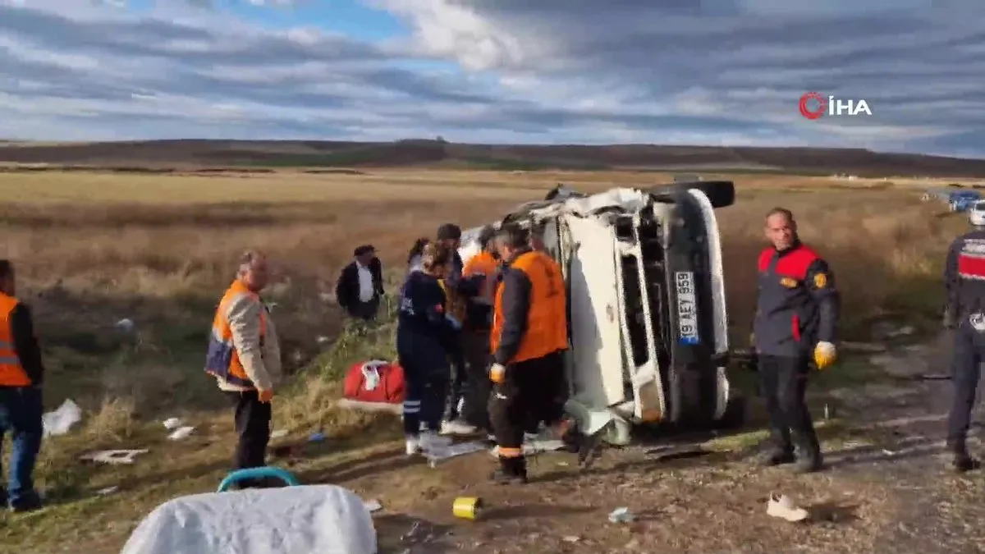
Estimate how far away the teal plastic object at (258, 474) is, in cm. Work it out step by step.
Endpoints: (216, 488), (300, 481)
Actual span ≈ 36.4 cm
Apparent span = √((300 - 216)² + (488 - 481)²) = 84 px
Focal length ≈ 920 px
Distance from the camera = focal length · actual span / apparent span = 920 · 36.4 / 84 = 398.7 cm
